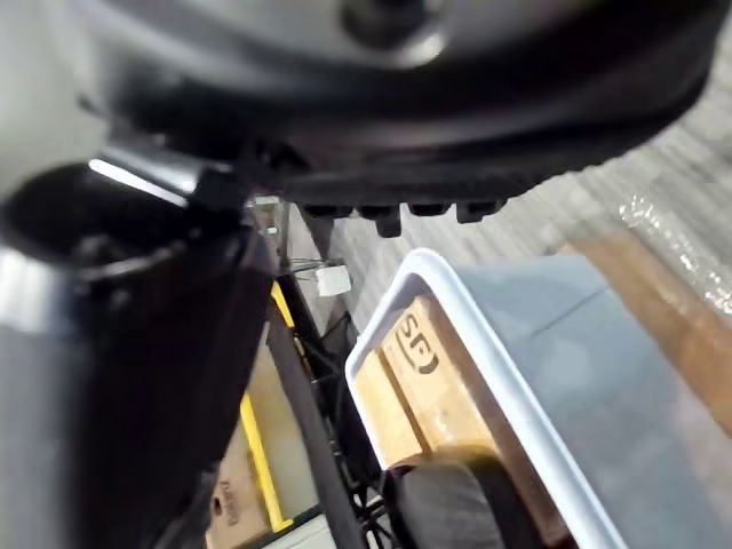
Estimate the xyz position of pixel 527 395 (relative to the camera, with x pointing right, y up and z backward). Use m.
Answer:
(0.133, -0.097, -0.299)

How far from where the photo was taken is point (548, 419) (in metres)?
0.294

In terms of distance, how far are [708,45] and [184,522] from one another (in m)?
0.116

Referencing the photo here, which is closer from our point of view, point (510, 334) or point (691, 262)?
point (510, 334)

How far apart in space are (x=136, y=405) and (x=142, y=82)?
0.146 feet

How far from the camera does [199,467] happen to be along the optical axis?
66mm

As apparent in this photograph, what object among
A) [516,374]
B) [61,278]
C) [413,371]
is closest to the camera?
[61,278]

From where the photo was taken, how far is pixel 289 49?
0.042m

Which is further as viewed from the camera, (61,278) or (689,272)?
(689,272)

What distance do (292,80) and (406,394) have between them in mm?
477

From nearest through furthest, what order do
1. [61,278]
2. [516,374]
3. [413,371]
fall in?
[61,278] < [516,374] < [413,371]

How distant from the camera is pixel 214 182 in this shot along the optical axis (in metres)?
0.054

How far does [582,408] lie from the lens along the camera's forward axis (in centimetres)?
32.0

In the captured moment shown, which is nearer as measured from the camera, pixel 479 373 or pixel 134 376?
pixel 134 376

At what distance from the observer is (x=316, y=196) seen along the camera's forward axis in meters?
0.067

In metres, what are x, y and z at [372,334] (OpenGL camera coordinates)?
(-0.002, -0.078, -0.519)

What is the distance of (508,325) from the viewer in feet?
1.093

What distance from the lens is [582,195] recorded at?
702mm

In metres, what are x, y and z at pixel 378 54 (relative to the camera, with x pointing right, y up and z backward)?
(0.001, 0.028, -0.043)

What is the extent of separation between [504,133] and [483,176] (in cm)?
1.1

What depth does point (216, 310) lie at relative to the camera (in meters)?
0.056

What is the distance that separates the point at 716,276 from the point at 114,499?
0.761m

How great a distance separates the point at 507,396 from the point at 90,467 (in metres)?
0.305
